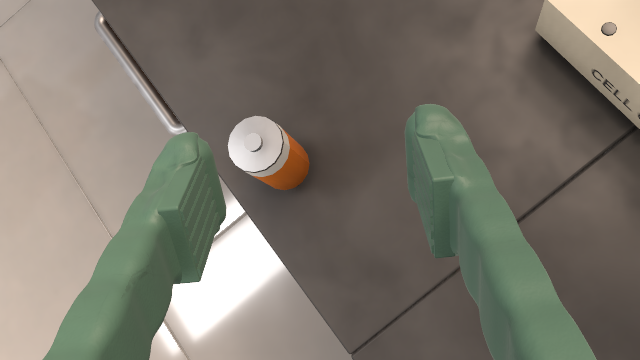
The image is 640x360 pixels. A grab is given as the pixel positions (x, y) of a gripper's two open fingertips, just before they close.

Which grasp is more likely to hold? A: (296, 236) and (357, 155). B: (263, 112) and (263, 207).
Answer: B

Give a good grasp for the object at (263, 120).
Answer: [[246, 197], [303, 118]]

